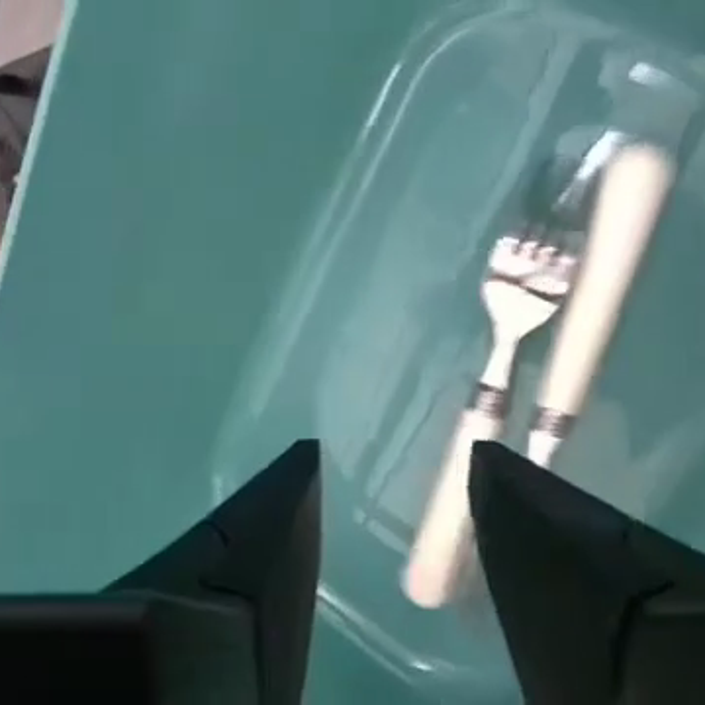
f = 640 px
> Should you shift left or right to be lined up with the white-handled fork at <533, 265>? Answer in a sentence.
That's right.
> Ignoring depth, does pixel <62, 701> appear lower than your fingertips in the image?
Yes.
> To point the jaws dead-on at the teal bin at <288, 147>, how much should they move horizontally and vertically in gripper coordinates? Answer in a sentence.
Aligning the claw with the teal bin at <288, 147> in the end effector's frame takes 2.7 cm to the left and 4.9 cm up.
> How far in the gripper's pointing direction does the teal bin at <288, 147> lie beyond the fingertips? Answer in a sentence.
That'd be 13.3 cm.
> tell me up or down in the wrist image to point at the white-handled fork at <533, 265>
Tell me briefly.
Up, in the camera frame.
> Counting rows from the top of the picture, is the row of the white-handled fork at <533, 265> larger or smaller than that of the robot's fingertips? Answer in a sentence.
The row number is smaller for the white-handled fork at <533, 265>.
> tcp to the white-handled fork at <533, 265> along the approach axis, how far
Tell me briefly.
About 11.7 cm, forward only.
